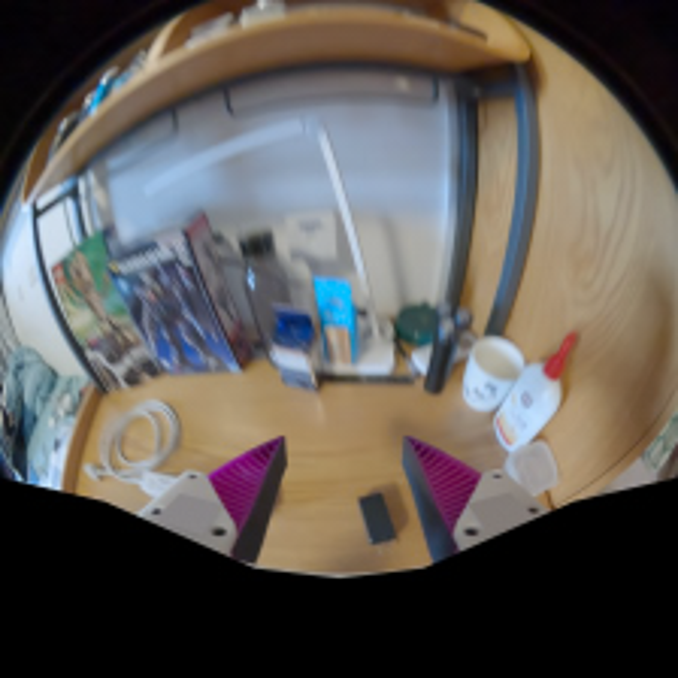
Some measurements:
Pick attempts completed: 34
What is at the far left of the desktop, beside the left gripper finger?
A coiled white cable

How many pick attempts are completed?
34 attempts

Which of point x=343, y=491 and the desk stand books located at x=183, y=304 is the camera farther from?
the desk stand books located at x=183, y=304

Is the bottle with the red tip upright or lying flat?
It is standing upright, though it looks tilted in the wide-angle view.

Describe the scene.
A wide-angle view shows a wooden desk with two purple and dark gripper fingers reaching in from below. Illustrated boxes or books, a dark bottle and small packages stand along the back. A small dark block lies between the fingers, with a white cup and a red-tipped bottle to the right.

